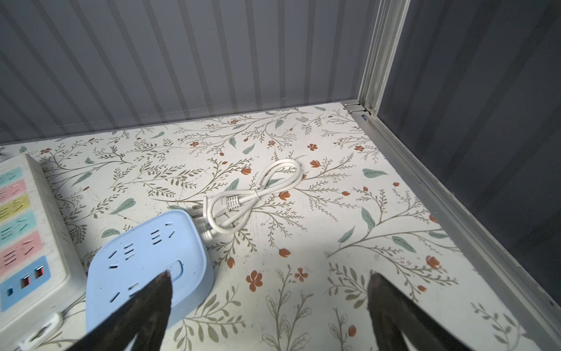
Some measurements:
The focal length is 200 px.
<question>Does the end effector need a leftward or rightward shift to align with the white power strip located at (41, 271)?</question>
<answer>left</answer>
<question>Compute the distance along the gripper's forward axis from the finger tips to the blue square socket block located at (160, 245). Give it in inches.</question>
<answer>~3 inches</answer>
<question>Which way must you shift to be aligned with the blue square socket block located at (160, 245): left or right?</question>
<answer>left</answer>
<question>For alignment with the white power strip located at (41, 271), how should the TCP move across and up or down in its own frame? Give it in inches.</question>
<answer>8 inches to the left, 3 inches down</answer>
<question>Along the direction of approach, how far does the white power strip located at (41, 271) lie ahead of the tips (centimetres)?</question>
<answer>~7 centimetres</answer>
